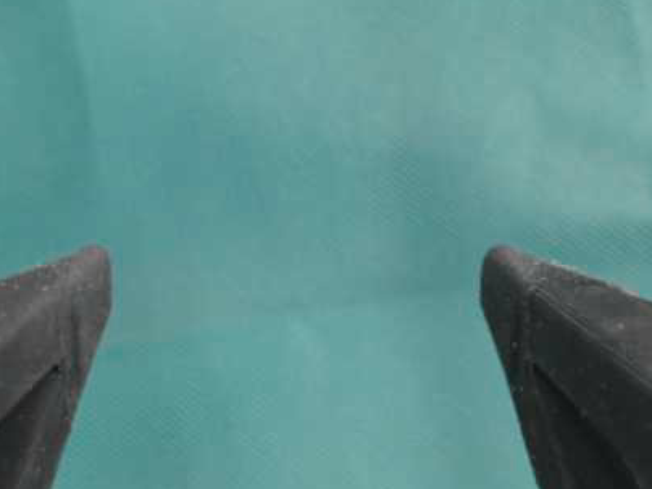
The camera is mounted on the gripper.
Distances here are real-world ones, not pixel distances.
**Distance of the point at <554, 12> relative to the point at <388, 234>? No need to be exact. Tell me briefly.**
Around 0.07 m.

**What distance separates the point at <126, 62> from the camera? No need to be exact. Tell me briefly.**
Looks like 0.25 m.

**How far is the point at <49, 467> from where the picture was taken? No need to be exact. Tell me briefly.**
Somewhere near 0.14 m.

